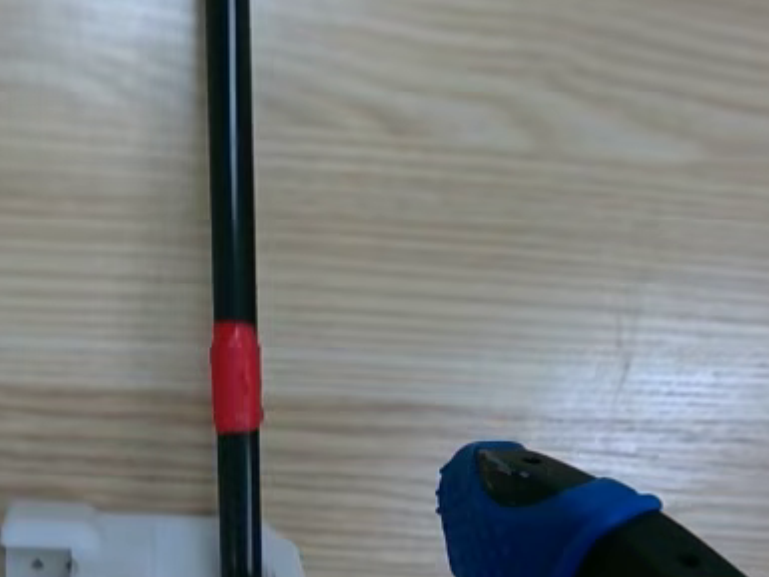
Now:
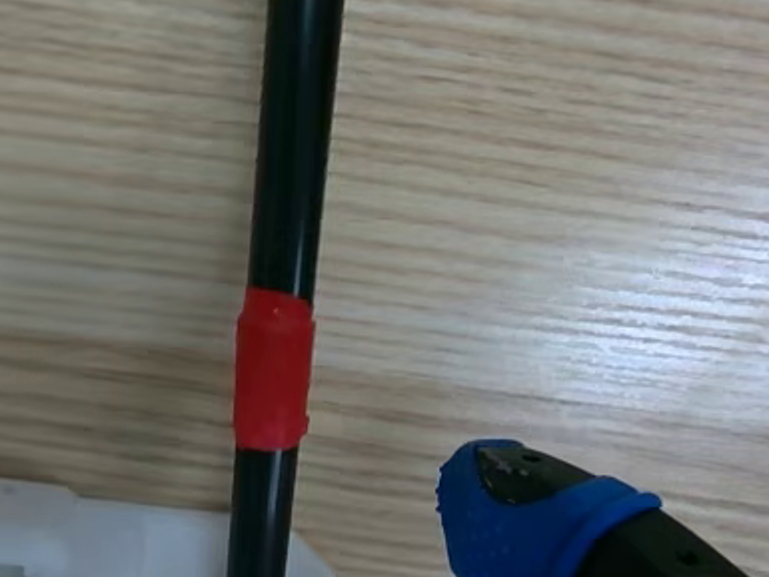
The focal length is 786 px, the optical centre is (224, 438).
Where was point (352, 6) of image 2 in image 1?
[261, 161]
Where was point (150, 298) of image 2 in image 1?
[148, 356]
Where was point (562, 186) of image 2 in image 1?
[409, 260]
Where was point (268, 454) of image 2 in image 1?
[240, 435]
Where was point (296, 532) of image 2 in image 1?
[267, 530]
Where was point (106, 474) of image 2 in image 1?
[122, 495]
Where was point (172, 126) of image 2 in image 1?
[156, 240]
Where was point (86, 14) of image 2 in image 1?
[98, 177]
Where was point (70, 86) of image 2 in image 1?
[89, 220]
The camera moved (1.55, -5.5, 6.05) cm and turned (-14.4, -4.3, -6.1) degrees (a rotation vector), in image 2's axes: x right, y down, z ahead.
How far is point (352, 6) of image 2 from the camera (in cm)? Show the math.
Same point in image 1: (261, 161)
Lens distortion: small
Corrected for the turn = (261, 161) rotated by (14.4, 4.3, 6.1) degrees = (375, -82)
Shift in y = -82 - 6 = -88 px
Pixels from centre = -82 - 438 = -520 px
Depth = (focal length × move down - pixels from centre × move ahead) / shift = (786 × (-5.5) - (-520) × 6.05) / (-88) = (-4323 - (-3146)) / (-88) = -1177 / (-88) = 13.4 cm
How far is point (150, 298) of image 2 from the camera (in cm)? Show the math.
Same point in image 1: (148, 356)
Lens distortion: small
Corrected for the turn = (148, 356) rotated by (14.4, 4.3, 6.1) degrees = (225, 142)
Shift in y = 142 - 298 = -156 px
Pixels from centre = 142 - 438 = -296 px
Depth = (focal length × move down - pixels from centre × move ahead) / shift = (786 × (-5.5) - (-296) × 6.05) / (-156) = (-4323 - (-1790.8)) / (-156) = -2532.2 / (-156) = 16.2 cm
